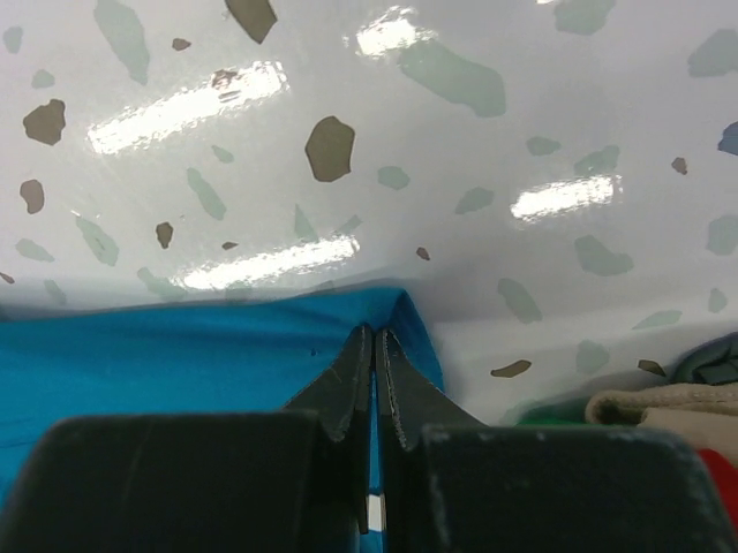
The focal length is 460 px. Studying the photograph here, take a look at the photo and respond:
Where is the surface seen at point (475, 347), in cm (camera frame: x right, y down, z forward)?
(3.4, 2.2, 15.7)

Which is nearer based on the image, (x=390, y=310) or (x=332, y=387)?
(x=332, y=387)

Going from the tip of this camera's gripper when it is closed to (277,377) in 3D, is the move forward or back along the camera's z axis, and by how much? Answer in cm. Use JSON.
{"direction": "forward", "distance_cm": 2.5}

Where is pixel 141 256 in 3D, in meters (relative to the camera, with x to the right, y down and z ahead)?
(-0.084, -0.010, 0.160)

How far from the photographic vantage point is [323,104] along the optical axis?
12.4 cm

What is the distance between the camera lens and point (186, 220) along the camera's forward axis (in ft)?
0.492

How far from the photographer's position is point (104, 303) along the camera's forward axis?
0.174m

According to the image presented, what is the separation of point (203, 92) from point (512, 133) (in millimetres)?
87

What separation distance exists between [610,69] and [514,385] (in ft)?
0.340

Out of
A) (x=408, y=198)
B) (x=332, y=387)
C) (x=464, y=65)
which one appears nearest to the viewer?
(x=332, y=387)

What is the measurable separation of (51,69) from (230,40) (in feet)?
0.189

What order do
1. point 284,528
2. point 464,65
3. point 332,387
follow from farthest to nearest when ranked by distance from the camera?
point 464,65 > point 332,387 > point 284,528

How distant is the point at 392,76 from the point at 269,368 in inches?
4.39

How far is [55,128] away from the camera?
0.141 meters

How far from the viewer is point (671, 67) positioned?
0.351 feet

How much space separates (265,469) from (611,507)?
0.024m

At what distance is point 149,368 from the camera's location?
178 millimetres

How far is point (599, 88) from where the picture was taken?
11.2 centimetres

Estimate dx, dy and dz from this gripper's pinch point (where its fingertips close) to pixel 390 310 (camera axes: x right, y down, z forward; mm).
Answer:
(5, -9, 3)

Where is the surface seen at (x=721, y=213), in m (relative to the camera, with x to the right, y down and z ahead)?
(0.094, -0.019, 0.122)

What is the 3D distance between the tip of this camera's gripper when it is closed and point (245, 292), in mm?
50

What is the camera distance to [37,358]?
0.591 feet

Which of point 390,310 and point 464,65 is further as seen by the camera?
point 390,310

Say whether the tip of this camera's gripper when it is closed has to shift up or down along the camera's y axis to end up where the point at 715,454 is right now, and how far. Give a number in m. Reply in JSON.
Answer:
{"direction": "down", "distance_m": 0.028}

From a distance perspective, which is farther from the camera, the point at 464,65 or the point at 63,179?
the point at 63,179

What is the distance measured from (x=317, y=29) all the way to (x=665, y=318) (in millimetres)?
132

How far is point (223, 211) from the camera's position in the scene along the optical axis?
0.146 meters
